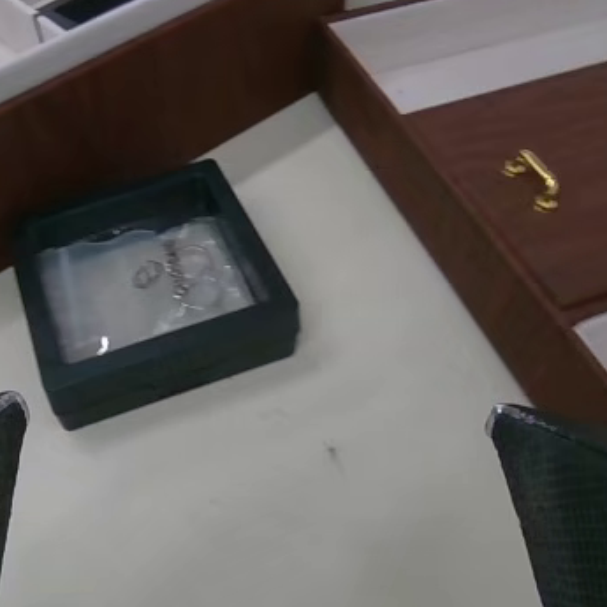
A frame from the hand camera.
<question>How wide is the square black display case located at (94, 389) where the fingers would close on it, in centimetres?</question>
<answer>6.8 cm.</answer>
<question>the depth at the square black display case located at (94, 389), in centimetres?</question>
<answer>17.1 cm.</answer>
